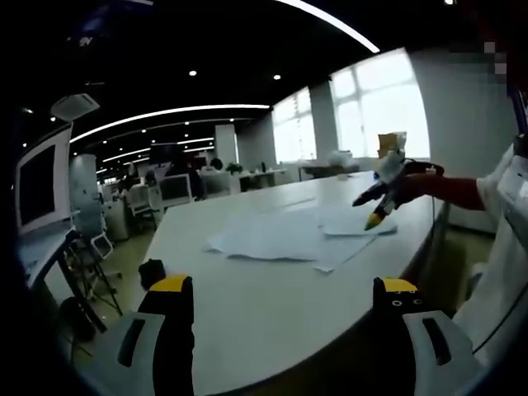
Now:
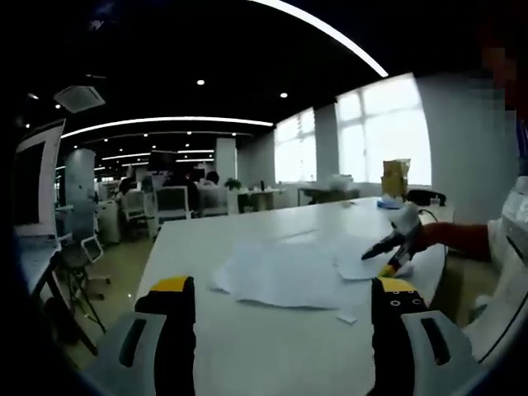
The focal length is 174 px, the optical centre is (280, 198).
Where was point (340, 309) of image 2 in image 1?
[319, 261]
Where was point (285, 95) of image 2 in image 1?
[279, 77]
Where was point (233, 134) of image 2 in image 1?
[231, 119]
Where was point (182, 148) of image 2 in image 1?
[182, 138]
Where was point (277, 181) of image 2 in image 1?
[278, 162]
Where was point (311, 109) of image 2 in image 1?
[306, 88]
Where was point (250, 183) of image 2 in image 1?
[251, 166]
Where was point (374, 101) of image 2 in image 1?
[368, 76]
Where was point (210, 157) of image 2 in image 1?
[211, 144]
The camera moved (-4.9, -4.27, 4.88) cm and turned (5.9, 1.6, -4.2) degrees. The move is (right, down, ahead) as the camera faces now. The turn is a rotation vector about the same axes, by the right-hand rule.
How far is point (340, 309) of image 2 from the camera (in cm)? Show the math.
Same point in image 1: (319, 261)
Lens distortion: too large to triangulate
Depth by eye: about 25.9 cm
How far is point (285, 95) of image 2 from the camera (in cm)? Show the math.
Same point in image 1: (279, 77)
Lens distortion: too large to triangulate
Depth by eye: about 284.8 cm
